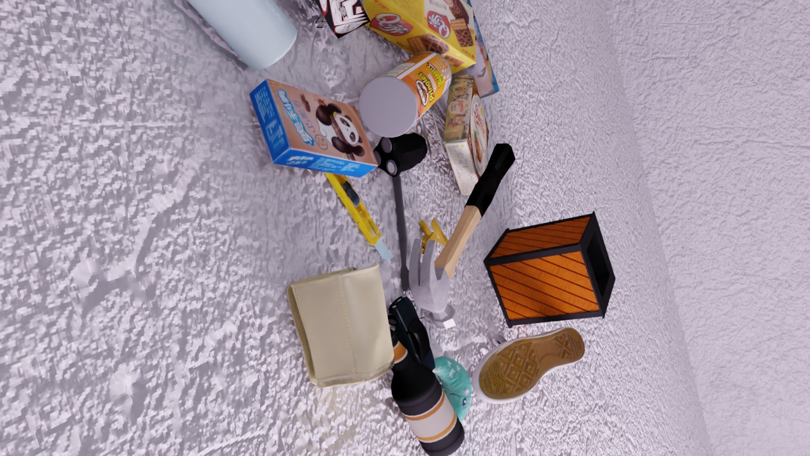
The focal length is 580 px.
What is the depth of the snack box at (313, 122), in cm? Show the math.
Edges: (250, 93), (377, 166)
True size across the view ≈ 16.7 cm
Size in the image = √((377 − 250)² + (166 − 93)²) = 146 px
Distance = focal length × true size / size in the image = 580 × 16.7 / 146 = 66.3 cm
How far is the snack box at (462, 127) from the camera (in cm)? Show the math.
Edges: (466, 74), (466, 195)
True size across the view ≈ 20.1 cm
Size in the image = 195 − 74 = 121 px
Distance = focal length × true size / size in the image = 580 × 20.1 / 121 = 96.3 cm
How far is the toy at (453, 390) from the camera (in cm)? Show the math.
Edges: (435, 358), (465, 415)
True size across the view ≈ 9.2 cm
Size in the image = √((465 − 435)² + (415 − 358)²) = 64 px
Distance = focal length × true size / size in the image = 580 × 9.2 / 64 = 83.4 cm
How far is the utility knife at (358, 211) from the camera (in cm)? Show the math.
Edges: (334, 174), (389, 259)
True size across the view ≈ 12.7 cm
Size in the image = √((389 − 334)² + (259 − 174)²) = 101 px
Distance = focal length × true size / size in the image = 580 × 12.7 / 101 = 72.9 cm
